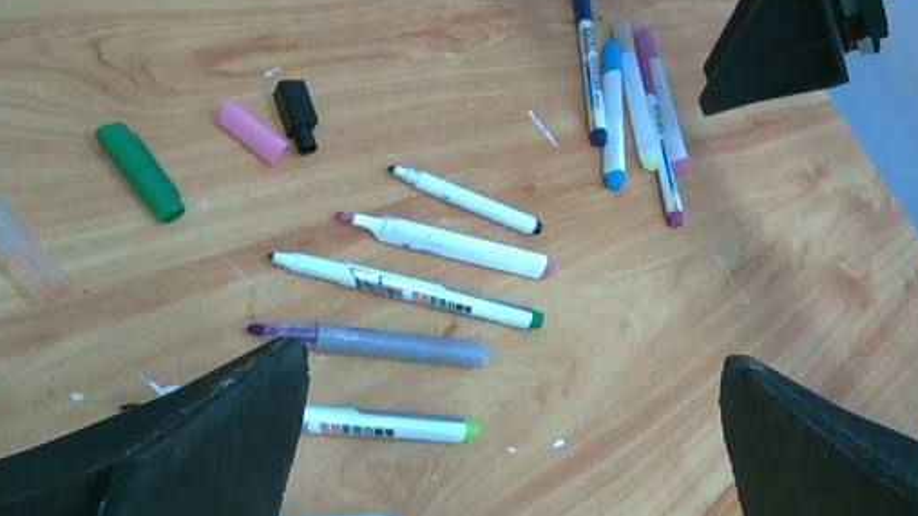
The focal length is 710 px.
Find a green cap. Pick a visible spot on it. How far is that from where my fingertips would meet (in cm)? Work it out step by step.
Where the fingertips would meet: pixel (511, 364), depth ≈ 14.9 cm
Green cap: pixel (118, 142), depth ≈ 26.5 cm
Forward = object depth - fingertip depth = 26.5 - 14.9 = 11.6 cm
Right of the fingertips ≈ -14.9 cm
Down from the fingertips ≈ -6.9 cm
Straight-line distance = sqrt(forward^2 + right^2 + down^2) = sqrt(11.6^2 + (-14.9)^2 + (-6.9)^2) = 20.1 cm
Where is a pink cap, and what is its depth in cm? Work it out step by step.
Location: (236, 120)
Edge pixels: (221, 107), (281, 155)
Size in pixels = sqrt((281 - 221)^2 + (155 - 107)^2) = 77 px
True size ≈ 3.1 cm
Depth = focal length * true size / size in pixels = 710 * 3.1 / 77 = 28.6 cm
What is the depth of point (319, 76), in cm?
34.3
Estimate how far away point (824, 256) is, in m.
0.53
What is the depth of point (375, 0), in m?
0.39
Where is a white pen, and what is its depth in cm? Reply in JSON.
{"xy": [397, 232], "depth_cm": 31.9}
